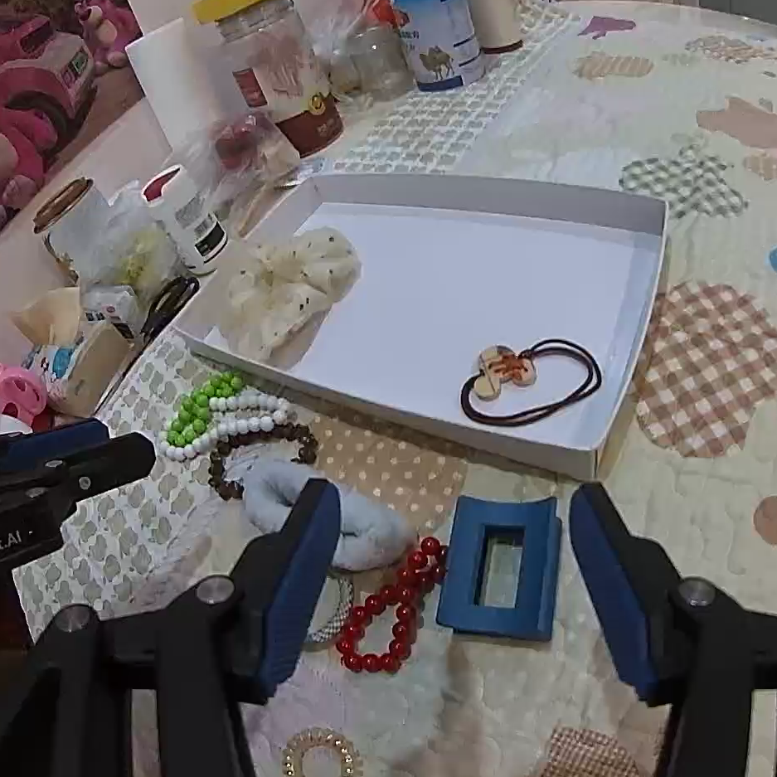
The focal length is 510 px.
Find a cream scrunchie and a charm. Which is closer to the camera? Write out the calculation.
Cream scrunchie: pixel (290, 284), depth ≈ 36.7 cm
Charm: pixel (499, 369), depth ≈ 29.7 cm
Compare the depths: 29.7 < 36.7
Closer to the camera: charm
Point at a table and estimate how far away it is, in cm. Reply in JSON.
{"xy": [762, 458], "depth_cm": 22.9}
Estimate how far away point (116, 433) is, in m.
0.359
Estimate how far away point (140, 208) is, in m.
0.436
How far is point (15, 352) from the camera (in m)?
0.405
